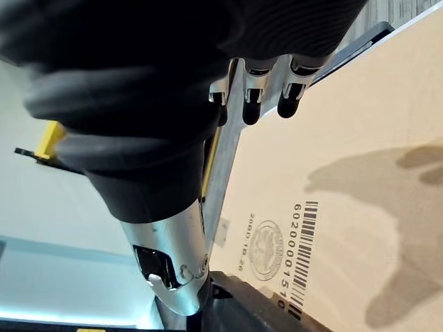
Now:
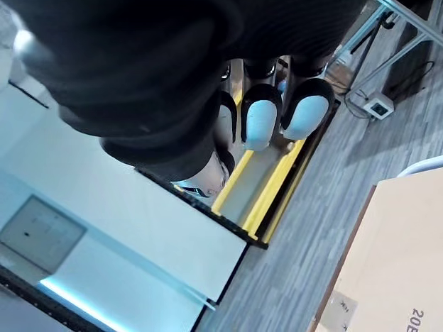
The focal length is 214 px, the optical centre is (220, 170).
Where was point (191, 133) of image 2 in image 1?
on the gripper
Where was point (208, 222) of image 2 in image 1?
hidden
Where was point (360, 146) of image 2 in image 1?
hidden
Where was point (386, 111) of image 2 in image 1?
hidden
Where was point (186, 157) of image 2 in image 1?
on the gripper
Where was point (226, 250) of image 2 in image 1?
hidden
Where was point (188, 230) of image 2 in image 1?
hidden
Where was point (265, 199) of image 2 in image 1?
hidden
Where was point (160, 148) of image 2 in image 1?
on the gripper
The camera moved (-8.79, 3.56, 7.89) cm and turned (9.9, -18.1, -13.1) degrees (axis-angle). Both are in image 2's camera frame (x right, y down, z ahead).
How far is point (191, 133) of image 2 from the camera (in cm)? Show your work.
In image 1: it moves with the camera, so can't triangulate
Depth ≈ 7.3 cm
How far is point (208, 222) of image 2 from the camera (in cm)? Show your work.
In image 1: hidden, so can't triangulate
Depth ≈ 226.3 cm
